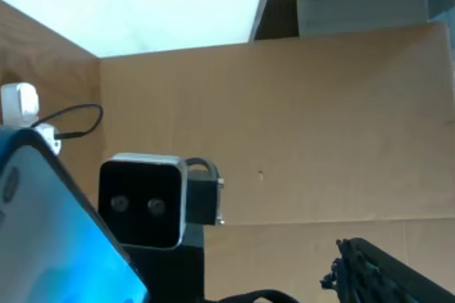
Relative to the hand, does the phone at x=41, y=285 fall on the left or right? Left
